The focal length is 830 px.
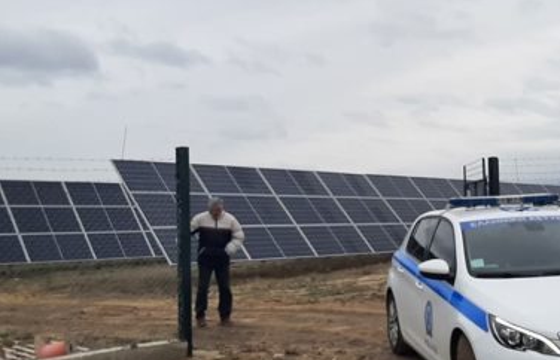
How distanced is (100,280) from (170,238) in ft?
16.0

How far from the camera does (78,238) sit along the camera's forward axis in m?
21.6

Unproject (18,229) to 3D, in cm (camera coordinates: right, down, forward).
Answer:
(-629, 123, 2109)

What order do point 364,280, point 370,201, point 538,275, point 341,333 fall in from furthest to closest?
1. point 370,201
2. point 364,280
3. point 341,333
4. point 538,275

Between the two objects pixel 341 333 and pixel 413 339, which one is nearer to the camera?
pixel 413 339

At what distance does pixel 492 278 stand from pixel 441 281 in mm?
525

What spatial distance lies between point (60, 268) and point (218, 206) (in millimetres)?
16108

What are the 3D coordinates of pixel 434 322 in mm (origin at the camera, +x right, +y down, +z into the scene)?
(1176, 1089, 6244)

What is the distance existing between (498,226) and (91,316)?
8.50 metres

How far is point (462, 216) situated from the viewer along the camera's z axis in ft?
22.5

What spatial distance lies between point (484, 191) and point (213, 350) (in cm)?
573

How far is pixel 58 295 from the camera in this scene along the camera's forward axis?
59.8 ft

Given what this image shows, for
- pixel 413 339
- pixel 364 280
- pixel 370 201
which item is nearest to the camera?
pixel 413 339

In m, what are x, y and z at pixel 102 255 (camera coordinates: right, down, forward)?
(-4.36, 1.87, 21.22)

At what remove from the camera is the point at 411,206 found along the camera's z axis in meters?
22.4

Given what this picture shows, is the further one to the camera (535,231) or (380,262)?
(380,262)

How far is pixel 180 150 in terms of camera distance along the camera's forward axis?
8348 mm

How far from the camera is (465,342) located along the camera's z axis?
5.40 meters

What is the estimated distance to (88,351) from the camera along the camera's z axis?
8.07 metres

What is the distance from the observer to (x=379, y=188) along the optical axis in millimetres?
22557

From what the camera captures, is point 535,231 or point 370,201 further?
point 370,201

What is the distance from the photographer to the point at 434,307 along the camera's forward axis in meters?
6.27

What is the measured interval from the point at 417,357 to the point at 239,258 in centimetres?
766
